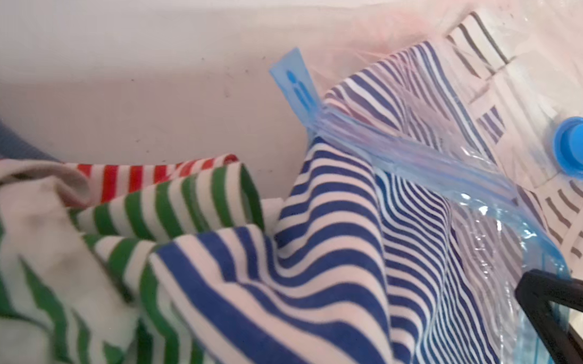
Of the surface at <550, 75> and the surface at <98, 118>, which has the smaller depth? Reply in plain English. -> That would be the surface at <98, 118>.
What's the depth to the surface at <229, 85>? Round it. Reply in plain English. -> Estimated at 0.23 m.
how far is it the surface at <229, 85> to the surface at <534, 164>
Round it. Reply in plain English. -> Best guess: 0.25 m.
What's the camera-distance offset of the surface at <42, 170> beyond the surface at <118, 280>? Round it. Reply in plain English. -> Looks like 0.03 m.
